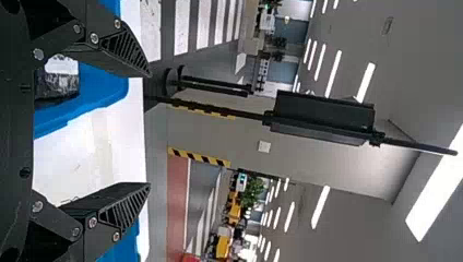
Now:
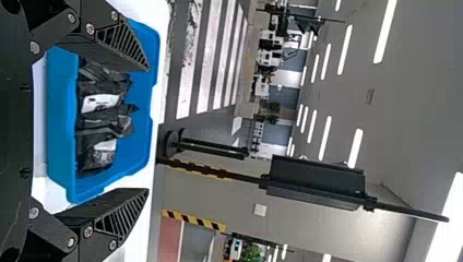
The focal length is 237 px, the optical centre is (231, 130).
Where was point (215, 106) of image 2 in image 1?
[217, 41]
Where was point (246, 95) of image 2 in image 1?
[250, 29]
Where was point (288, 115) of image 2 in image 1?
[295, 51]
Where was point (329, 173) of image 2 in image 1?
[337, 108]
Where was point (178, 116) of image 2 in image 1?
[176, 52]
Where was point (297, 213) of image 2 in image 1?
[301, 149]
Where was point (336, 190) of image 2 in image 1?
[343, 126]
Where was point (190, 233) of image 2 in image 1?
[197, 168]
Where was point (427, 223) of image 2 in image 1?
[431, 156]
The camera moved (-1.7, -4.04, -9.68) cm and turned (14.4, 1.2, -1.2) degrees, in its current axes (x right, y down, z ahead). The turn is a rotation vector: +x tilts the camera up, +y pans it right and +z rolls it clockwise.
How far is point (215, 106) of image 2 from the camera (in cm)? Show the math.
Same point in image 1: (217, 41)
Lens distortion: small
With the camera's turn undone = (217, 41) rotated by (-14.4, -1.2, 1.2) degrees = (214, 104)
Parallax in y = 104 - 106 = -2 px, too small to triangulate
Depth ≈ 463.6 cm
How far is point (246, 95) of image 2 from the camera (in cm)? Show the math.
Same point in image 1: (250, 29)
Lens distortion: small
With the camera's turn undone = (250, 29) rotated by (-14.4, -1.2, 1.2) degrees = (245, 94)
Parallax in x = 245 - 246 = -1 px, too small to triangulate
Depth ≈ 750.4 cm
